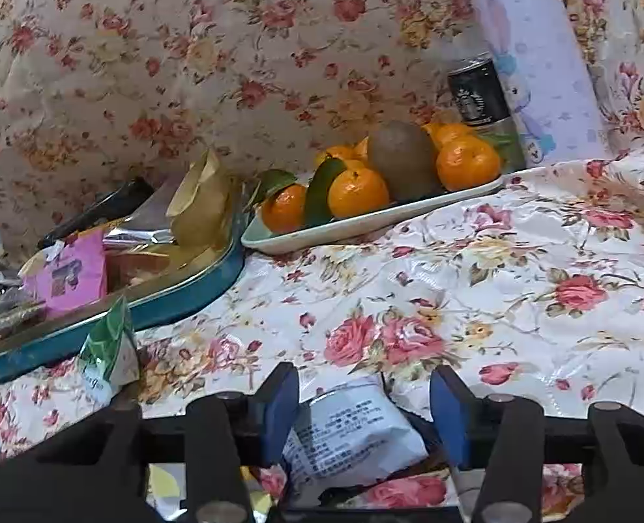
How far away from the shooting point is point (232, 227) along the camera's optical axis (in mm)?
350

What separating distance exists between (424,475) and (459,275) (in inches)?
4.61

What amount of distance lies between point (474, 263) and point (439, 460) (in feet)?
0.390

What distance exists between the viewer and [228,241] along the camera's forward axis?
33.2 centimetres

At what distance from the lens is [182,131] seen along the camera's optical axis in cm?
43.1

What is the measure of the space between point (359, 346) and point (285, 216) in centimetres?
14.4

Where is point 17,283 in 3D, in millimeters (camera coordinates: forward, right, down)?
(397, -291, 21)

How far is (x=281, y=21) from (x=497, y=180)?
0.214 metres

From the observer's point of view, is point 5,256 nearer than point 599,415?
No

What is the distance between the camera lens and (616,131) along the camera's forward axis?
0.293 meters

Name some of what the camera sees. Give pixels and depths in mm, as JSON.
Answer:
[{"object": "white printed packet", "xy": [352, 436], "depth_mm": 145}]

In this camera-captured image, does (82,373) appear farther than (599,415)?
Yes

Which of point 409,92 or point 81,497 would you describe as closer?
point 81,497

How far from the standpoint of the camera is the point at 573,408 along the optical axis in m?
0.144

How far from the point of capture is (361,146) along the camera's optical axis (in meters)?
0.410

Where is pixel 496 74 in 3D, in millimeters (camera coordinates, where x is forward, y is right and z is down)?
(327, 128, -140)

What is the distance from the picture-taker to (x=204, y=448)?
74 millimetres

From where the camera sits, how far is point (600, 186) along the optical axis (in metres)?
0.246
